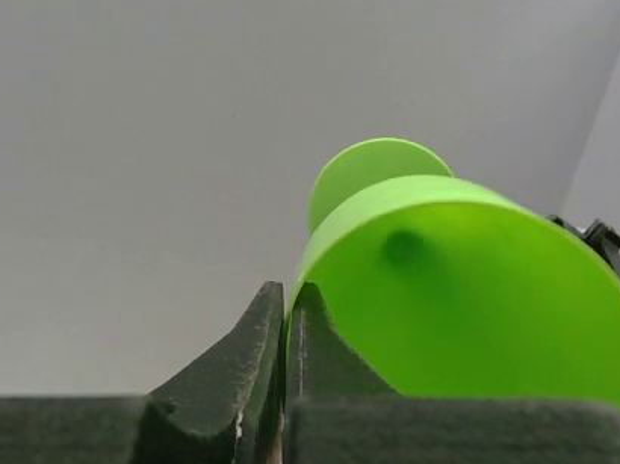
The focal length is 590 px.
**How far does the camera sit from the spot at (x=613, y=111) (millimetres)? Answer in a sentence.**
From the lens, the spot at (x=613, y=111) is about 939 millimeters away.

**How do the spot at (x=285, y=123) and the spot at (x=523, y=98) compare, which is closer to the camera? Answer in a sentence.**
The nearer to the camera, of the spot at (x=285, y=123) and the spot at (x=523, y=98), is the spot at (x=285, y=123).

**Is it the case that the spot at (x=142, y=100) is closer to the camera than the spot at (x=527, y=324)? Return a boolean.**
false

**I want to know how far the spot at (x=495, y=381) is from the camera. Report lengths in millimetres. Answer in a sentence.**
In this image, the depth of the spot at (x=495, y=381) is roughly 174 millimeters.

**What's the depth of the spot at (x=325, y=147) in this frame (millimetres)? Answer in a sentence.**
The scene depth at the spot at (x=325, y=147) is 761 millimeters.

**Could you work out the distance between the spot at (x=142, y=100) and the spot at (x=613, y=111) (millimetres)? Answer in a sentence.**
In the real scene, the spot at (x=142, y=100) and the spot at (x=613, y=111) are separated by 735 millimeters, point to point.

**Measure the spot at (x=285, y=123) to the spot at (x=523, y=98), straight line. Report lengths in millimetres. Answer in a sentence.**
The spot at (x=285, y=123) and the spot at (x=523, y=98) sit about 391 millimeters from each other.

